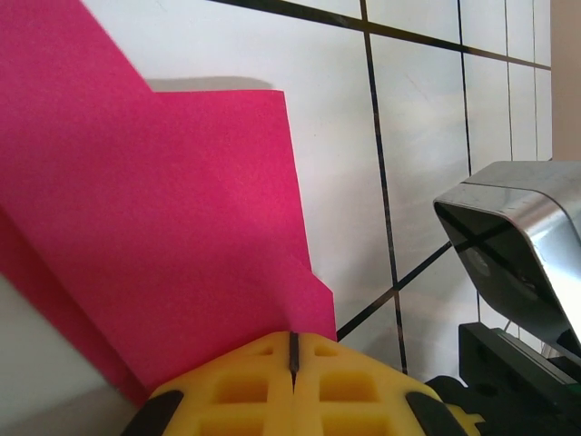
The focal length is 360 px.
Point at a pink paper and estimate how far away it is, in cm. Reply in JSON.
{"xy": [120, 199], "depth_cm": 6.4}
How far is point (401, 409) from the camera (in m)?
0.06
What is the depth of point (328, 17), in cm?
11.1
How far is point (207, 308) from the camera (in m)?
0.08
